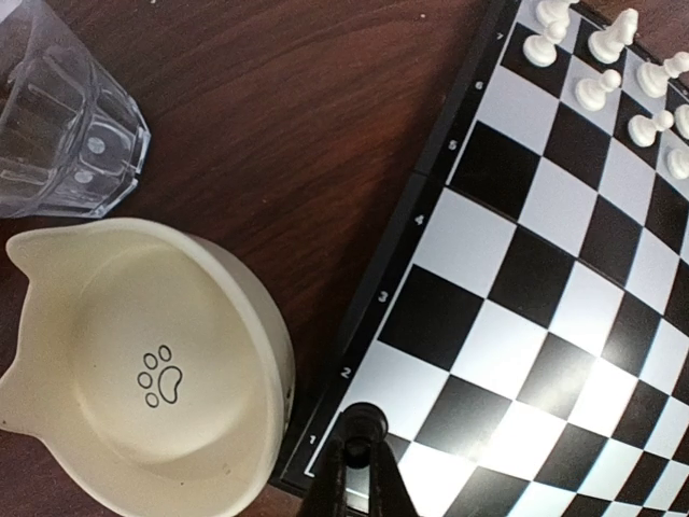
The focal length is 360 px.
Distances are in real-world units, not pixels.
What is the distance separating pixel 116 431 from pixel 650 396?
0.868 ft

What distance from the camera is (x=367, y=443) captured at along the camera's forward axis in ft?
0.299

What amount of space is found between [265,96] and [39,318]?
0.144 meters

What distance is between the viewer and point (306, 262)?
0.149 m

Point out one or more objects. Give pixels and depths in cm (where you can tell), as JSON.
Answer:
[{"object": "clear glass", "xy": [65, 119]}, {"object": "empty cream paw-print bowl", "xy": [139, 365], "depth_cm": 13.9}]

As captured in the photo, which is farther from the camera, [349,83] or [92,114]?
[349,83]

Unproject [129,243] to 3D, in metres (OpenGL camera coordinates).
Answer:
(-0.093, 0.010, -0.131)

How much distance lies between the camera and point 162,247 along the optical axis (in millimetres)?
137

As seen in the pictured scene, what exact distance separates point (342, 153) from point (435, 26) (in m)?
0.084

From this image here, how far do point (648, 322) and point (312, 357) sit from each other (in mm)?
158

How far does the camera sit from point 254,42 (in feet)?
0.493

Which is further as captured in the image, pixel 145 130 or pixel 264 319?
pixel 145 130

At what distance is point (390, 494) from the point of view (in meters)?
0.066

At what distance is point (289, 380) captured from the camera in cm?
12.8

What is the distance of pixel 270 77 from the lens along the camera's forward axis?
15.0cm

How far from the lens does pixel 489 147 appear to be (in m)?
0.133

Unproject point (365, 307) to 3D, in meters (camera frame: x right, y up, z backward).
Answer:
(0.004, -0.014, -0.133)
